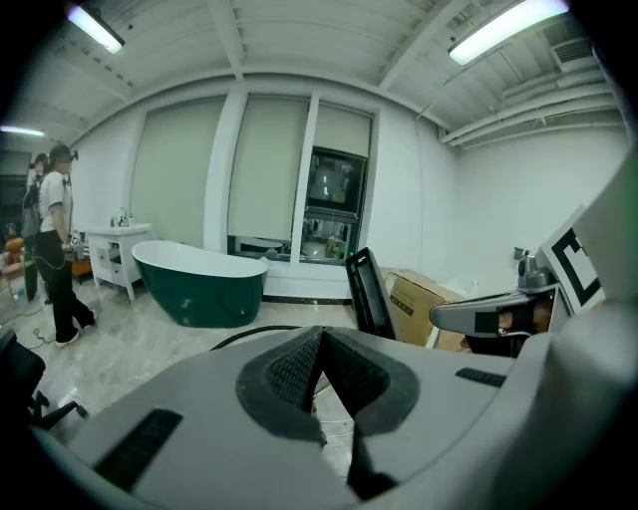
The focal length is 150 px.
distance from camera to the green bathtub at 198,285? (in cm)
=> about 90.9 centimetres
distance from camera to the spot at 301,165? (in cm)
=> about 147.3 centimetres
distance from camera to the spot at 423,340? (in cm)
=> about 68.0 centimetres
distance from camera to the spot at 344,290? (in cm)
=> about 178.7 centimetres
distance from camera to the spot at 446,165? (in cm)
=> about 172.0 centimetres
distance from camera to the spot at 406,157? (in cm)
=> about 161.4 centimetres
